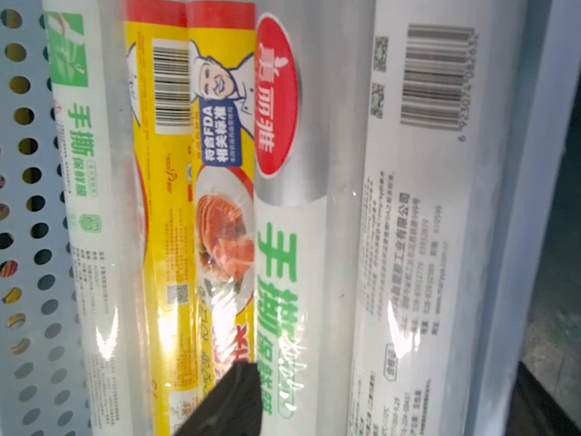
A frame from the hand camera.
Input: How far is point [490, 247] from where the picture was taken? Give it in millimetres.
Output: Roughly 113 mm.
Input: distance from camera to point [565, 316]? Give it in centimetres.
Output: Around 14.5 cm.
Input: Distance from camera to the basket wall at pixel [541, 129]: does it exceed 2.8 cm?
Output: Yes
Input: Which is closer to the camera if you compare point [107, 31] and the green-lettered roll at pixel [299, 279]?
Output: The green-lettered roll at pixel [299, 279] sits closer.
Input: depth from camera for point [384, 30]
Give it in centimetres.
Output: It's about 10.6 cm away.
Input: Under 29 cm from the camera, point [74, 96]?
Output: Yes
